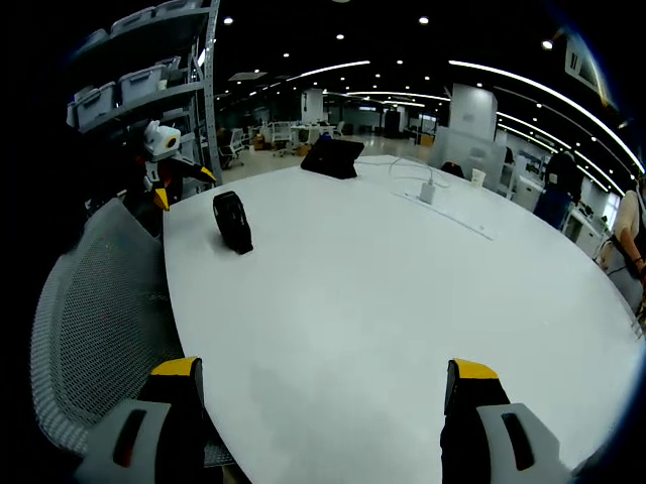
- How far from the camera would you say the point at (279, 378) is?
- Looking through the camera, the point at (279, 378) is about 17.6 centimetres away.
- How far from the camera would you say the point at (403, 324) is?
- Looking through the camera, the point at (403, 324) is about 22.8 centimetres away.
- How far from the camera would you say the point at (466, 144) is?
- Looking through the camera, the point at (466, 144) is about 88.7 centimetres away.
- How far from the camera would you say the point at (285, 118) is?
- Looking through the camera, the point at (285, 118) is about 485.7 centimetres away.
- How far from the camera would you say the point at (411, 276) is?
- Looking through the camera, the point at (411, 276) is about 29.2 centimetres away.
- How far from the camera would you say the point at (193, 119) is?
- Looking through the camera, the point at (193, 119) is about 106.8 centimetres away.
